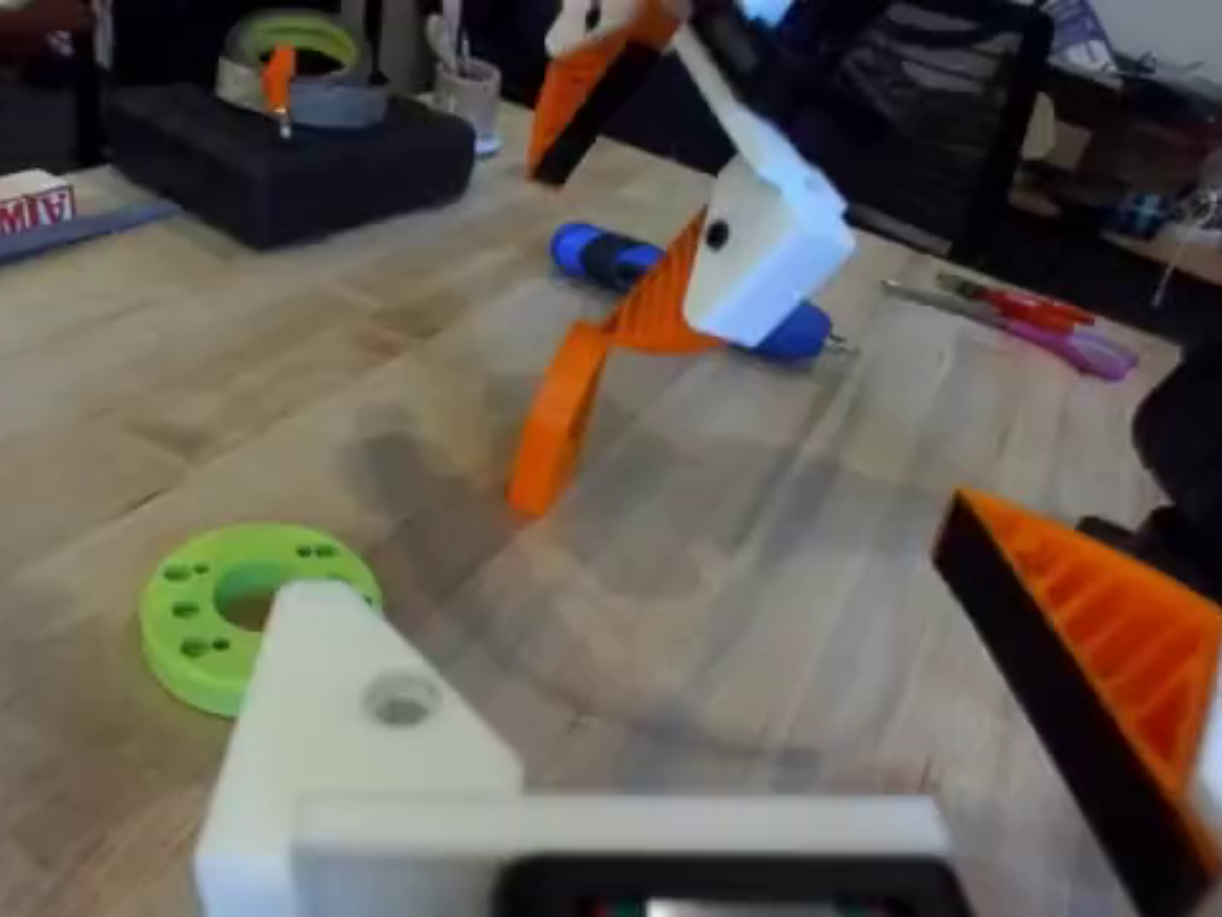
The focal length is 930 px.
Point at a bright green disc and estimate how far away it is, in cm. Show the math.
Location: (215, 582)
Opposite edges: (152, 671), (332, 541)
Apparent size = √((332 − 152)² + (671 − 541)²) = 222 px
Actual size ≈ 8.6 cm
Depth = focal length × actual size ÷ apparent size = 930 × 8.6 ÷ 222 = 36.0 cm
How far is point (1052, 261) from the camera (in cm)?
176.9
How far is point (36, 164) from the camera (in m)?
2.582
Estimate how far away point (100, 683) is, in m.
0.329
